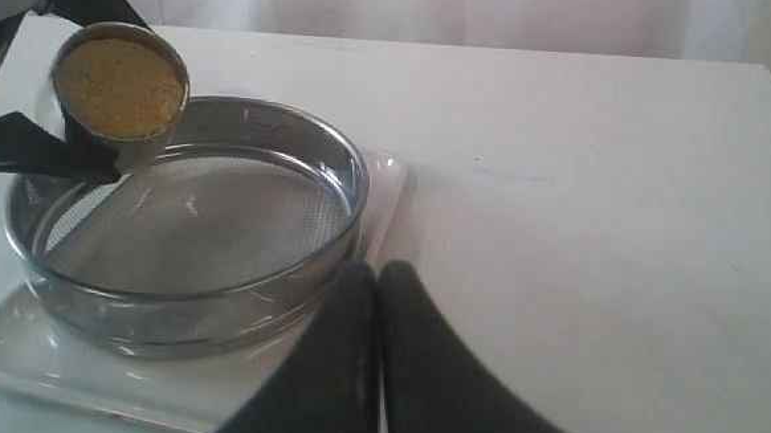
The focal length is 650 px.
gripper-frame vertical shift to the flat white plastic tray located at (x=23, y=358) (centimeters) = 14.6 down
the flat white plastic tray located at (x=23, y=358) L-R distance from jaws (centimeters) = 17.2 left
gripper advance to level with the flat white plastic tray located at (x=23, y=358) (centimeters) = 17.5
